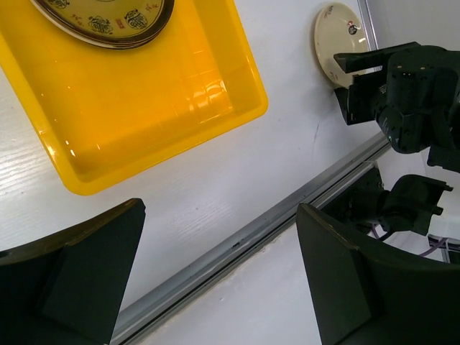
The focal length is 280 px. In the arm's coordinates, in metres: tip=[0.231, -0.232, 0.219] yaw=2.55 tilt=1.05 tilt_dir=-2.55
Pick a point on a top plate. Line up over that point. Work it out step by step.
Top plate: at (118, 24)
Spot straight below the gripper: (125, 195)
Error right in the image ≈ -0.020 m
Error up in the image ≈ 0.178 m
Image right, in the arm's axes = (cos(yaw), sin(yaw)) = (cos(2.55), sin(2.55)) = (-0.830, 0.558)
Image up, in the arm's axes = (-sin(yaw), cos(yaw)) = (-0.558, -0.830)
Move = error right × image right + error up × image up = -0.020 × (-0.830, 0.558) + 0.178 × (-0.558, -0.830) = (-0.083, -0.159) m
Goal = tip + move = (0.231, -0.232) + (-0.083, -0.159) = (0.148, -0.391) m
Length of the move = √((-0.083)² + (-0.159)²) = 0.179 m
Lined up before moving (within 0.02 m)? 0.179 ≥ 0.02, so no
